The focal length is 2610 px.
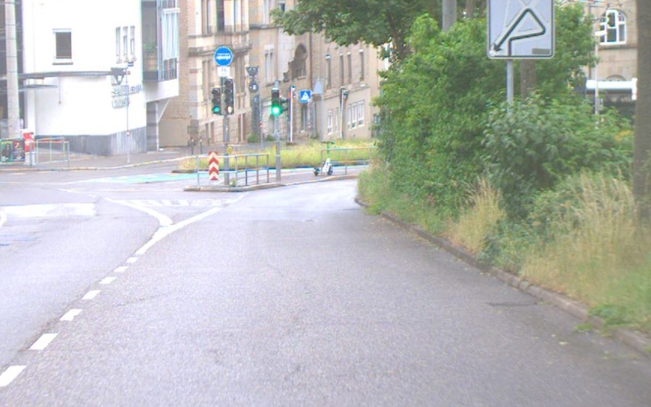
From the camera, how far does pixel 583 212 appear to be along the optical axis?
27308mm

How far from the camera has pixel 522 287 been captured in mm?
26722

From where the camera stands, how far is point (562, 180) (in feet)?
97.4

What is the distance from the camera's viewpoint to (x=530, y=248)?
2826 centimetres

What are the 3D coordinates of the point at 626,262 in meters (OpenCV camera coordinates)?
(2.62, 0.51, 22.83)

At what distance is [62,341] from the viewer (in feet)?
65.6

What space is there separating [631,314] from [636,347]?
4.82 feet

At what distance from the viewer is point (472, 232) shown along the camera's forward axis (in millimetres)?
36941

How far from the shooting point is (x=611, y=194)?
90.6 ft

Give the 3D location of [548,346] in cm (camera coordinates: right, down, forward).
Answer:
(161, 103, 1899)

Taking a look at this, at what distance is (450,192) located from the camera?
44.5 metres

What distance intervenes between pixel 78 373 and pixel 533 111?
1595 cm

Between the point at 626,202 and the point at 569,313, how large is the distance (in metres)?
2.63

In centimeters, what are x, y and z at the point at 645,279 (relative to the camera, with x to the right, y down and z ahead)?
(268, 63, 2197)

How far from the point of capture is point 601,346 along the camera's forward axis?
1885 cm
